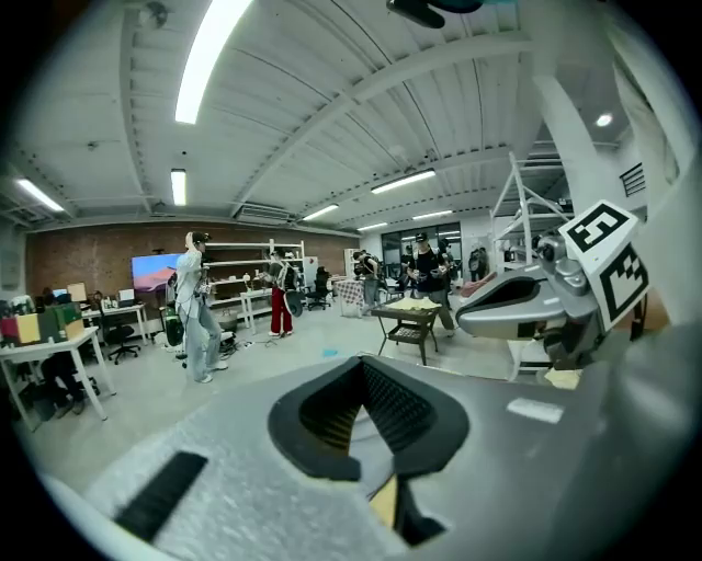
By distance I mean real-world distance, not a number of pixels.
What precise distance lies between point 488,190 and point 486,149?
206.4cm

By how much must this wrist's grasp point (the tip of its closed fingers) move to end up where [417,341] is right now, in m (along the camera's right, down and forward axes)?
(0.595, 0.601, 1.427)

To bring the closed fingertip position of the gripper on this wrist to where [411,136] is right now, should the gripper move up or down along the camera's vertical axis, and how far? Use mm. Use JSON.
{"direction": "up", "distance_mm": 2123}

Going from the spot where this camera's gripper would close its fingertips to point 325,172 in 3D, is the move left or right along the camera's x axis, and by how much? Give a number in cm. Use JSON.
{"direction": "left", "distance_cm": 62.3}

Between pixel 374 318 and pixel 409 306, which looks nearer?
pixel 409 306

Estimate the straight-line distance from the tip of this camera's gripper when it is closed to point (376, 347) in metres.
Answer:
2.27

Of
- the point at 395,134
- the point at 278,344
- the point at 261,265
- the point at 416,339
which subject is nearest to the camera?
the point at 416,339

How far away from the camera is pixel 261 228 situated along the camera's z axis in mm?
4411

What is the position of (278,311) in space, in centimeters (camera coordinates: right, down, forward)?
(-136.8, 61.8, 266.6)

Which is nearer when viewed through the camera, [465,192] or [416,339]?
[416,339]

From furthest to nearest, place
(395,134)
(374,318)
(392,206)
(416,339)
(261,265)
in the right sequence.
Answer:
(392,206) > (261,265) > (374,318) > (395,134) > (416,339)

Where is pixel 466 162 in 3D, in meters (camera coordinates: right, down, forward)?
(1.856, -1.930, 2.163)

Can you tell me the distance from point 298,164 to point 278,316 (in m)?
2.69

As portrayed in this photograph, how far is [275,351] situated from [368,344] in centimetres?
135.1

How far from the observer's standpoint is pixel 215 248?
3216 mm

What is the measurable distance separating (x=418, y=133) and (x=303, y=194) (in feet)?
9.34

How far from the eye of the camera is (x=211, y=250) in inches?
128.23

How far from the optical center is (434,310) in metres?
1.45

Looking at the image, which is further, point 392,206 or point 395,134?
point 392,206

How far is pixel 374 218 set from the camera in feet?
17.49

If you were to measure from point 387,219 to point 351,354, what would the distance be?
441.4 cm

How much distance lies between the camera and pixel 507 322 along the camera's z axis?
0.388 feet

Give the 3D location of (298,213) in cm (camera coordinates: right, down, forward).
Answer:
(-181.8, -197.9, 481.8)

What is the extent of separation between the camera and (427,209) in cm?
475.3

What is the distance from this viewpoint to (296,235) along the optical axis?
5334 millimetres

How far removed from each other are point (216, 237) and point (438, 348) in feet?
17.33

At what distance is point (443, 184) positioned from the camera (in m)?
3.46
